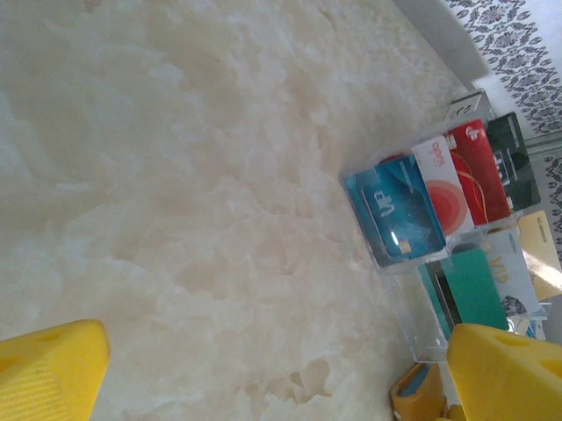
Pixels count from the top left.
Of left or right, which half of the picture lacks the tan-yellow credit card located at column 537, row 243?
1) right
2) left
2)
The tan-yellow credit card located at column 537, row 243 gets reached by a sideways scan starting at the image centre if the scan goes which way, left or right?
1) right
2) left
1)
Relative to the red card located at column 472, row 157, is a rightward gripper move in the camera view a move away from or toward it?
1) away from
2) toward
2)
